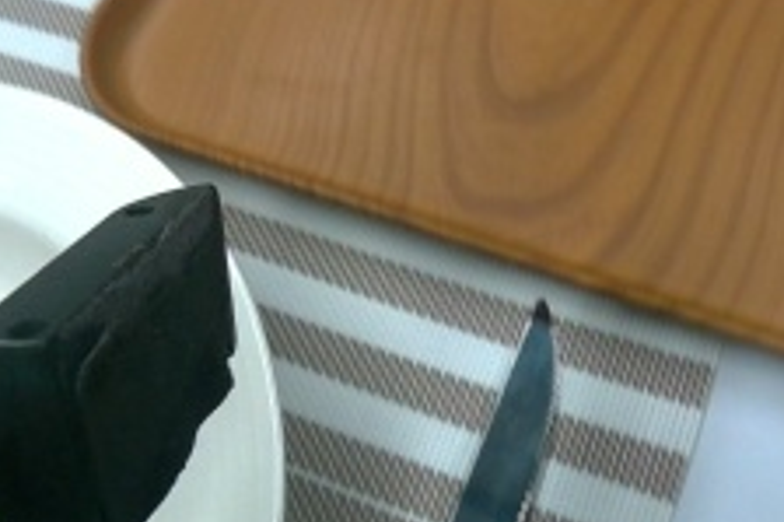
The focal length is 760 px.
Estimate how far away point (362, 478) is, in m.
0.18
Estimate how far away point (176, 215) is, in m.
0.09
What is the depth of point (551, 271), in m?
0.19
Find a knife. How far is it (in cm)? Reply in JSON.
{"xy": [495, 516], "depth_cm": 17.1}
